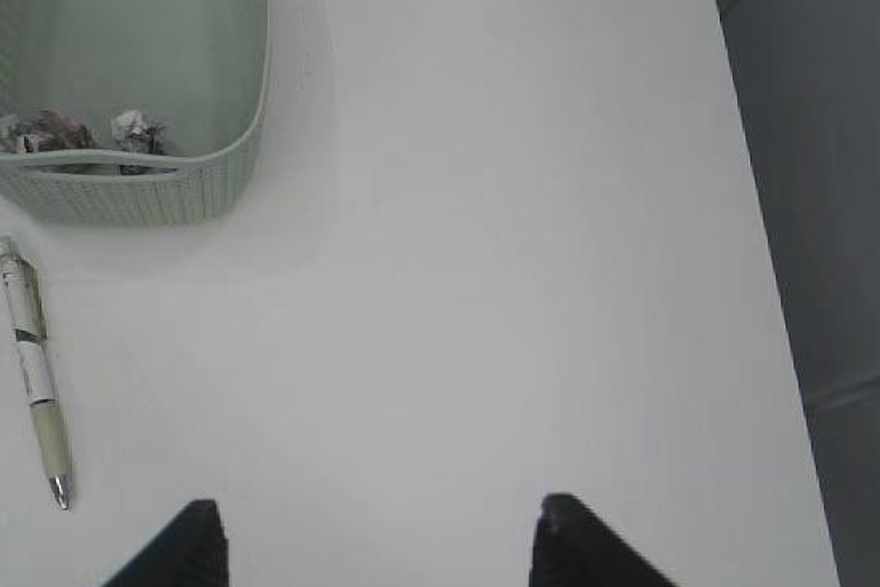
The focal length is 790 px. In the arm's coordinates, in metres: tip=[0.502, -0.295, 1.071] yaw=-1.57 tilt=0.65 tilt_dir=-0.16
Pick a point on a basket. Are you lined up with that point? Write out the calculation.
Basket: at (183, 63)
Where the gripper would land, going straight down: (298, 522)
Error right in the image ≈ -0.071 m
Error up in the image ≈ 0.271 m
Image right, in the arm's axes = (cos(yaw), sin(yaw)) = (cos(-1.57), sin(-1.57)) = (0.001, -1.000)
Image up, in the arm's axes = (-sin(yaw), cos(yaw)) = (1.000, 0.001)
Move = error right × image right + error up × image up = -0.071 × (0.001, -1.000) + 0.271 × (1.000, 0.001) = (0.271, 0.071) m
Goal = tip + move = (0.502, -0.295) + (0.271, 0.071) = (0.773, -0.224) m
Distance to move = √(0.271² + 0.071²) = 0.280 m
Lined up (within 0.02 m)? 0.280 ≥ 0.02, so no
